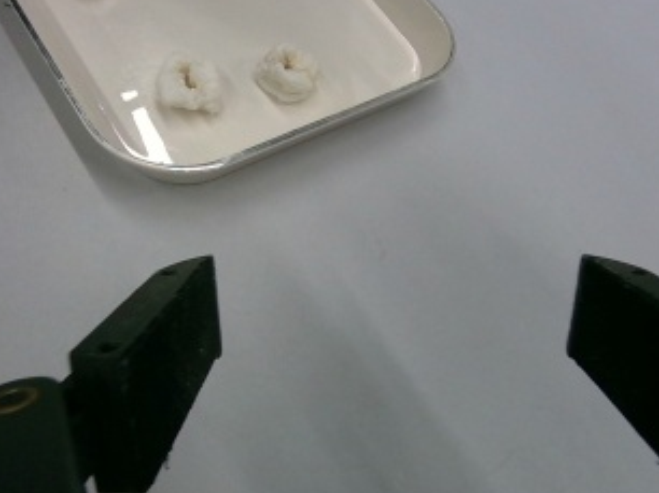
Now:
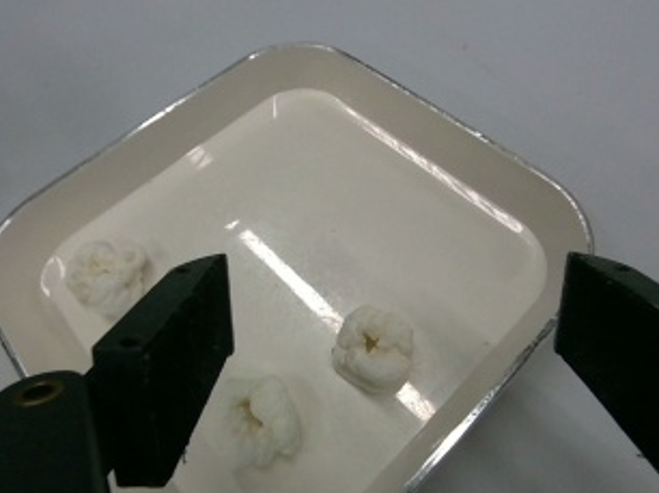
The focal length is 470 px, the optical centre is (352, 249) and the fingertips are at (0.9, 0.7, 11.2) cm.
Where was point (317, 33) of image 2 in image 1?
out of view
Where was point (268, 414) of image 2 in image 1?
[203, 77]
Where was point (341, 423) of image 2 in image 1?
[251, 111]
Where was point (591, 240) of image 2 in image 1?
[450, 52]
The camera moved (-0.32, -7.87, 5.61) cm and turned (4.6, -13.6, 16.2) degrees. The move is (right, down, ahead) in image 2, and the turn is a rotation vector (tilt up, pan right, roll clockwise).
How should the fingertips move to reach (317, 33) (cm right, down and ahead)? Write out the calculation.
Same point in image 1: out of view, so can't triangulate
Estimated depth ≈ 22.2 cm
Right of the camera = (x - centre x) * depth / focal length = (317 - 352) * 22.2 / 470 = -1.7 cm
Down from the camera = (y - centre y) * depth / focal length = (33 - 249) * 22.2 / 470 = -10.2 cm
From the fingertips = (right, down, depth) - fingertips = (-1.7, -10.2, 22.2) - (0.9, 0.7, 11.2) = (-2.6, -10.9, 11.0) cm
Between the fingers? no
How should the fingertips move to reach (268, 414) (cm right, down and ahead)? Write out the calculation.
Same point in image 1: (203, 77)
Lens distortion: small
Without the rotation = (203, 77) rotated by (-4.6, 13.6, -16.2) degrees = (287, 156)
Parallax in y = 156 - 414 = -258 px
Pixels from centre = 156 - 249 = -93 px
Depth = (focal length * move down - pixels from centre * move ahead) / parallax = (470 * (-7.87) - (-93) * 5.61) / (-258) = (-3698.9 - (-521.73)) / (-258) = -3177.17 / (-258) = 12.3 cm
Right of the camera = (x - centre x) * depth / focal length = (268 - 352) * 12.3 / 470 = -2.2 cm
Down from the camera = (y - centre y) * depth / focal length = (414 - 249) * 12.3 / 470 = 4.3 cm
From the fingertips = (right, down, depth) - fingertips = (-2.2, 4.3, 12.3) - (0.9, 0.7, 11.2) = (-3.1, 3.6, 1.1) cm
Between the fingers? no
